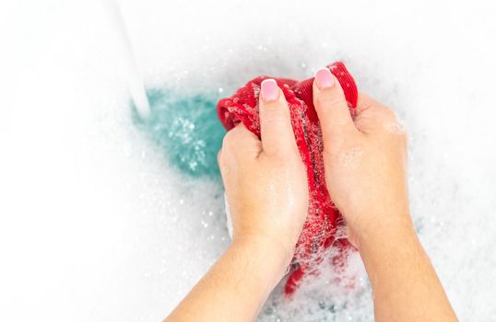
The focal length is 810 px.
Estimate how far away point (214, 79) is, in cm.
78.9
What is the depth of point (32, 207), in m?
0.761
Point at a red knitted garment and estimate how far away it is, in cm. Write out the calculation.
Position in the image: (311, 157)
Endpoints: (281, 78), (316, 271)
Apparent size = sqrt((316 - 281)^2 + (271 - 78)^2) = 196 px
Actual size: about 16.5 cm
Distance from the camera = focal length * actual size / apparent size = 810 * 16.5 / 196 = 68.2 cm
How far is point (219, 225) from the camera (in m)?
0.774
